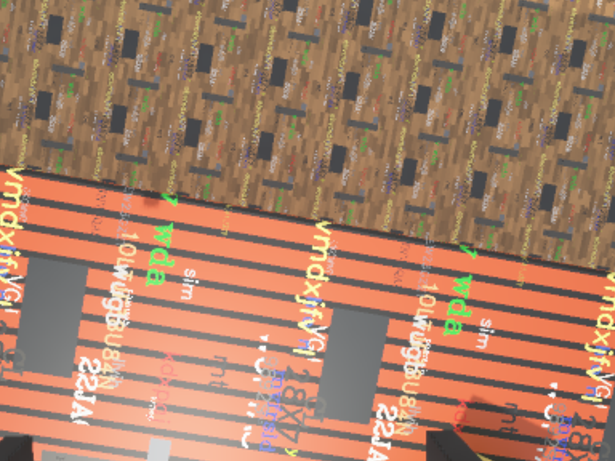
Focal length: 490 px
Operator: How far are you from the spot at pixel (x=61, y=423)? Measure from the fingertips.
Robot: 15.3 centimetres
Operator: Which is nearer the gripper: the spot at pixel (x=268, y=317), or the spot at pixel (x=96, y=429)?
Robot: The spot at pixel (x=268, y=317)
